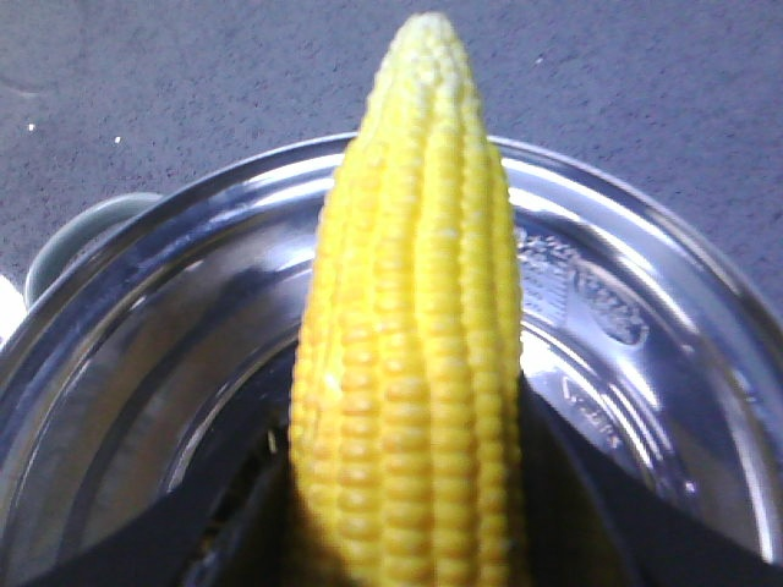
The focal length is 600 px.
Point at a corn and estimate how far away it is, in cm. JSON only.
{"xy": [404, 433], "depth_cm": 9.3}
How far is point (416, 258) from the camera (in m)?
0.10
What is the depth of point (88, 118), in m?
0.48
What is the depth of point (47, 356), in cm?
19.7
